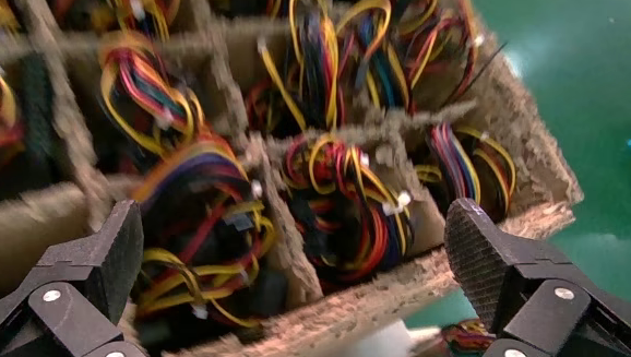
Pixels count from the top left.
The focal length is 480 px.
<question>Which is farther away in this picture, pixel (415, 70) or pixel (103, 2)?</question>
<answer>pixel (415, 70)</answer>
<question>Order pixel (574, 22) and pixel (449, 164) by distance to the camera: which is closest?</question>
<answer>pixel (449, 164)</answer>
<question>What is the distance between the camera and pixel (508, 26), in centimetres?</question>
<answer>about 209.1 centimetres</answer>
